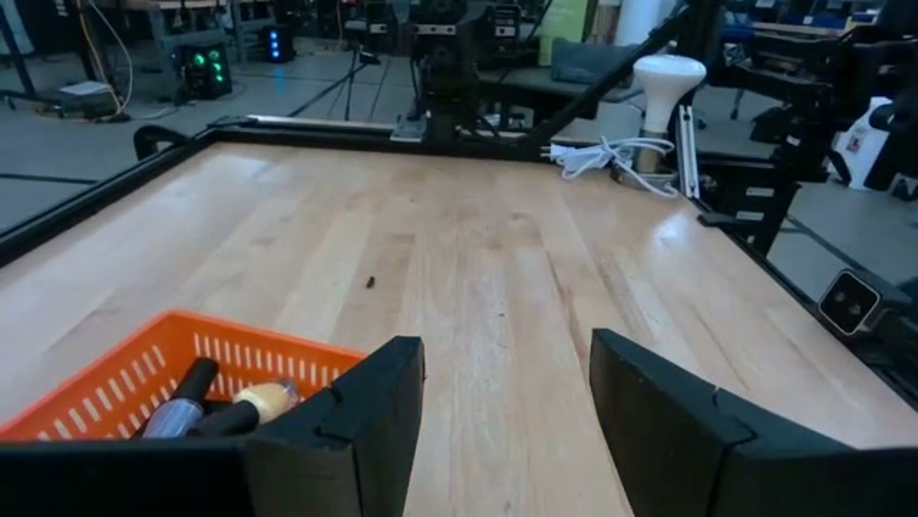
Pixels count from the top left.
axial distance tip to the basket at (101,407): 0.099m
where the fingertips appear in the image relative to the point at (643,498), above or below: above
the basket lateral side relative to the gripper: left
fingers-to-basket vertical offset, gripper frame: down by 0.094m
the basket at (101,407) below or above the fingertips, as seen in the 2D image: below
